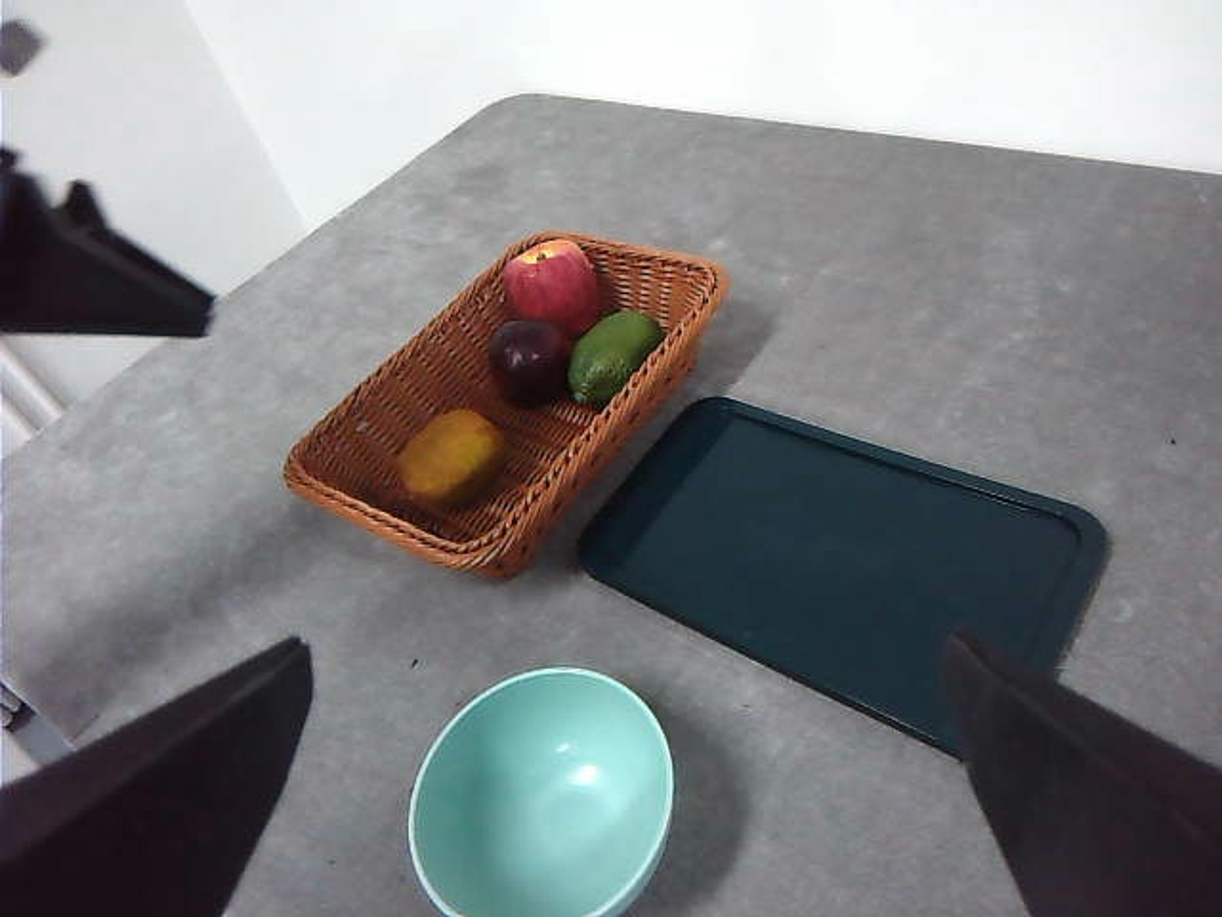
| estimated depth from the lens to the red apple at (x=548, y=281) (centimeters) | 61.4 |
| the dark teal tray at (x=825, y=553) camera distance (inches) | 19.5 |
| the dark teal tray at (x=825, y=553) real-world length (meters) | 0.266 |
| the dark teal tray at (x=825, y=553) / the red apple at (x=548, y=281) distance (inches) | 10.8 |
